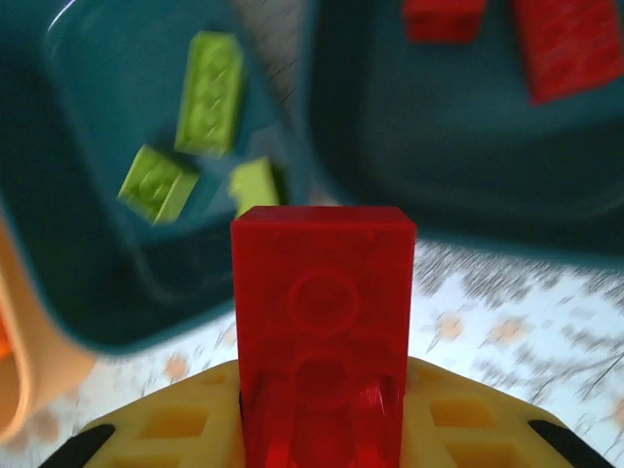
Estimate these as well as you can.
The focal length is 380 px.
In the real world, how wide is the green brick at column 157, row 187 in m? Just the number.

0.037

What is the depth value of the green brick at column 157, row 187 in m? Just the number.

0.224

